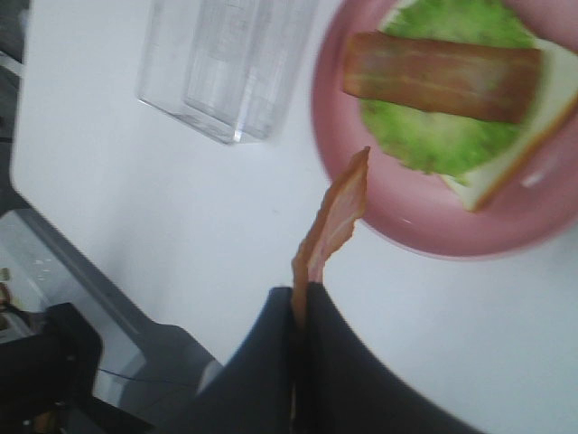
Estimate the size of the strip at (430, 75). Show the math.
True span ≈ 12.1 cm
Endpoints: (344, 66), (536, 87)
Span in pixels = √((536 - 344)² + (87 - 66)²) = 193 px
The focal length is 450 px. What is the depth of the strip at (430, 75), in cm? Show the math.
Distance = focal length · true span / span in pixels = 450 · 12.1 / 193 = 28.2 cm
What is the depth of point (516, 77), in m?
0.259
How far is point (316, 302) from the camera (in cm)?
10.5
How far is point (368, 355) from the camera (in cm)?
8.3
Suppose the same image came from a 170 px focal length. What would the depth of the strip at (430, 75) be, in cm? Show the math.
Distance = focal length · true span / span in pixels = 170 · 12.1 / 193 = 10.7 cm
